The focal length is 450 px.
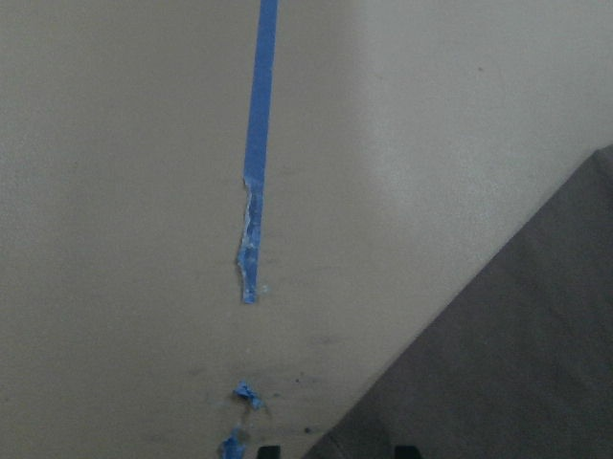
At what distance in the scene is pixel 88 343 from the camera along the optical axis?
0.17 meters

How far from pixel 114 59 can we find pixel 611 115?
0.27m

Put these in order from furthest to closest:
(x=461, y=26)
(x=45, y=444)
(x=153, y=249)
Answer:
(x=461, y=26) > (x=153, y=249) > (x=45, y=444)

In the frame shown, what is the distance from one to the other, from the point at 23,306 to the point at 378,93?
19.2cm

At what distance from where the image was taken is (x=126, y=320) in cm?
17.5

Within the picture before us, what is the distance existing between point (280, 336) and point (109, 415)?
67 millimetres

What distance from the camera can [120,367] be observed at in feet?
0.55

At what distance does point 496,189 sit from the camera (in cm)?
21.7

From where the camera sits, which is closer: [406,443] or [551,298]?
[406,443]

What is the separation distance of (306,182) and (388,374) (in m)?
0.09

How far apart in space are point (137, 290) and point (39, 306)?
0.04 meters

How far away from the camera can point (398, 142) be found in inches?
8.81

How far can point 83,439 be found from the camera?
156mm

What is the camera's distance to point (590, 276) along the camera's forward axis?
0.20 meters

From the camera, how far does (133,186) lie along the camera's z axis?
7.89 inches

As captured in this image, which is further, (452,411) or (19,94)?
(19,94)

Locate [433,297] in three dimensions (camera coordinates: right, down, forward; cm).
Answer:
(5.4, 2.8, 19.0)

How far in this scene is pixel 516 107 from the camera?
241 mm

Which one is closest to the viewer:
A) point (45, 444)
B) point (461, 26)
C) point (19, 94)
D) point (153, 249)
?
point (45, 444)

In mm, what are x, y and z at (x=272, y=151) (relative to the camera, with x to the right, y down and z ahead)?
(-17, -39, 215)

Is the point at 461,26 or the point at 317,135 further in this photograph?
the point at 461,26

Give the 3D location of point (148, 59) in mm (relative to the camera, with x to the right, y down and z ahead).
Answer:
(-83, -91, 234)

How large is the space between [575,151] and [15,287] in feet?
0.88
